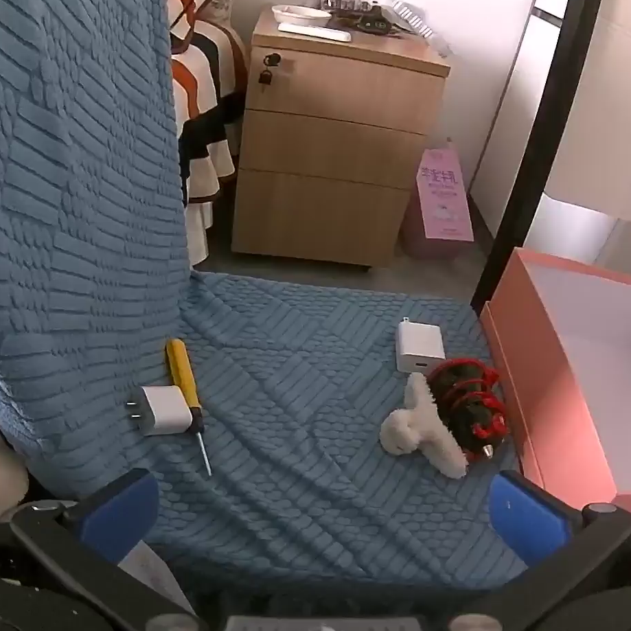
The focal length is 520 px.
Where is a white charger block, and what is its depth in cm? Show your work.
Position in the image: (419, 347)
Opposite edges: (396, 345), (443, 345)
Size in the image = 443 - 396 = 47 px
Physical size ≈ 5.4 cm
Depth = focal length · physical size / size in the image = 520 · 5.4 / 47 = 59.7 cm
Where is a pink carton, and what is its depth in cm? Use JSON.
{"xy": [438, 220], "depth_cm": 137.9}
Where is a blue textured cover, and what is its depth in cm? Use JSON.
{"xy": [3, 61], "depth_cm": 18.3}
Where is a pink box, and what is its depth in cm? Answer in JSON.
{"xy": [629, 402], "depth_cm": 59.5}
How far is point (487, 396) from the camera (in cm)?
48.5
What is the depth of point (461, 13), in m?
1.206
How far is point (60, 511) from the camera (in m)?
0.090
